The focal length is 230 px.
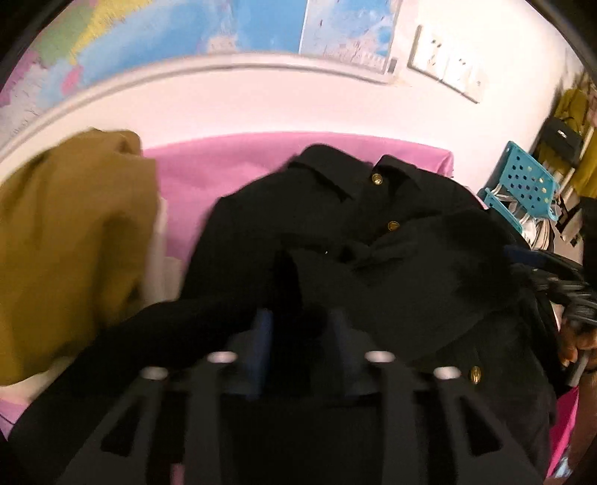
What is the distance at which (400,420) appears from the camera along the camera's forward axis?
0.147ft

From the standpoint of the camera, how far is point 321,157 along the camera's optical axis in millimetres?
227

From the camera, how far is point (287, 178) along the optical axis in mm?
201

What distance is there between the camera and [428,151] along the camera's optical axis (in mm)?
380

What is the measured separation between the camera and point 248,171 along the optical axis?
0.898 feet

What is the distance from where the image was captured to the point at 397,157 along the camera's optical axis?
0.364m

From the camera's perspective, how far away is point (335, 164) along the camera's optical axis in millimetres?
222

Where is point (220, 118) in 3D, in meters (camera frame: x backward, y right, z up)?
(-0.240, -0.098, 0.174)

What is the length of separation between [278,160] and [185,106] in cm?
14.7

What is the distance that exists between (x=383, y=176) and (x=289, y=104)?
157 mm

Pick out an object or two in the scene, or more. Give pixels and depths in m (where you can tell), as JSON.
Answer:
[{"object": "pink-covered table", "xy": [209, 172], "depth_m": 0.258}, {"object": "large black coat", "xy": [373, 254]}, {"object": "mustard garment", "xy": [63, 238]}]

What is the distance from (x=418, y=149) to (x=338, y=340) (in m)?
0.433

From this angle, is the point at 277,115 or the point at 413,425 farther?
the point at 277,115

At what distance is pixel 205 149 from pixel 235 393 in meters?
0.275

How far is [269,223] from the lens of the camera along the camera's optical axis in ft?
0.559

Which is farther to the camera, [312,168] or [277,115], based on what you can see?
[277,115]

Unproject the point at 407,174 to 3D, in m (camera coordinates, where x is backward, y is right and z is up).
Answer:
(-0.249, 0.136, 0.102)

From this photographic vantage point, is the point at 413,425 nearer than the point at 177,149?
Yes
